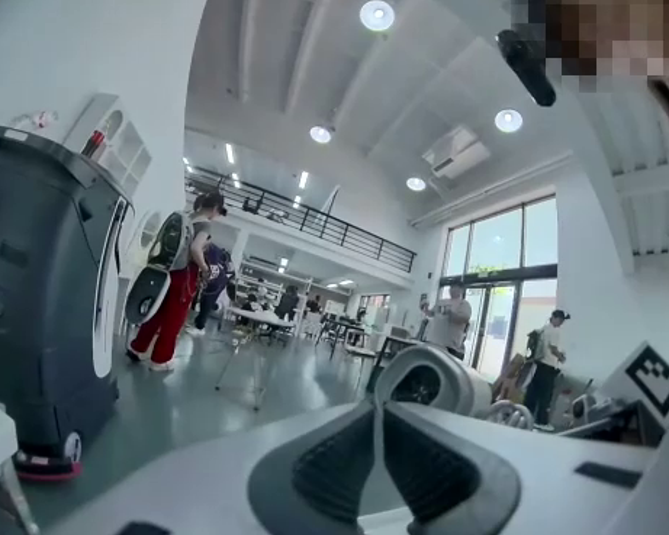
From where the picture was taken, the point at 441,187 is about 561 cm away.
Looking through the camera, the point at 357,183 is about 681 cm away.
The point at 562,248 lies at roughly 249 cm from the camera.
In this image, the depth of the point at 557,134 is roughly 270 cm.
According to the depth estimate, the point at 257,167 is 748 cm from the camera.
